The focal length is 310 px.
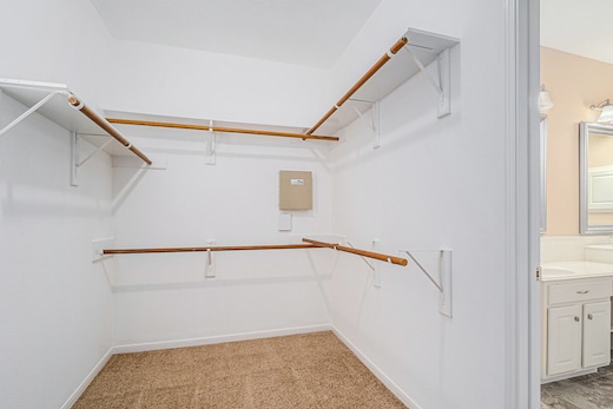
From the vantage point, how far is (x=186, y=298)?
2.74 m

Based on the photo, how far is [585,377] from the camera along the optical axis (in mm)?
2042

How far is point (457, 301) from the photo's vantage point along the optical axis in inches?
54.7

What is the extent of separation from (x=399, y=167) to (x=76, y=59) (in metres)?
2.11

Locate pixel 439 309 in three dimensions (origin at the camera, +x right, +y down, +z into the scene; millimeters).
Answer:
(670, 530, 1504)

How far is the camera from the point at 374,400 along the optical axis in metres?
1.82

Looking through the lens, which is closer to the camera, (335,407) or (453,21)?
(453,21)

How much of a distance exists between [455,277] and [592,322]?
4.58 feet

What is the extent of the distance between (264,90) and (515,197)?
2.36 meters

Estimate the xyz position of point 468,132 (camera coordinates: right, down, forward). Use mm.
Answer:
(718, -315, 1356)

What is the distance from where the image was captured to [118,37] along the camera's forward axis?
103 inches

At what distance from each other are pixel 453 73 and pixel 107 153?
2515 mm

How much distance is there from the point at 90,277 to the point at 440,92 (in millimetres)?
2455

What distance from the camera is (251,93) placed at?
288cm

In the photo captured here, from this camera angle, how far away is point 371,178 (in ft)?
7.42

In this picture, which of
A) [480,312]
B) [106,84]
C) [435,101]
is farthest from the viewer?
[106,84]

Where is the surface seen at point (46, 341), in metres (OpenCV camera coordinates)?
(-1.31, 0.69, 1.57)

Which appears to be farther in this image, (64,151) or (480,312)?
(64,151)

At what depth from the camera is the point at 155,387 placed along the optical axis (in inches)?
80.2

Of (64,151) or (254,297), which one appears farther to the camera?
(254,297)

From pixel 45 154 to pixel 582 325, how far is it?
3345 millimetres

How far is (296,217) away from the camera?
3025 millimetres

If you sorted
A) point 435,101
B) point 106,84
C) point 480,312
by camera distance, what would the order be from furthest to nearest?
point 106,84 > point 435,101 > point 480,312
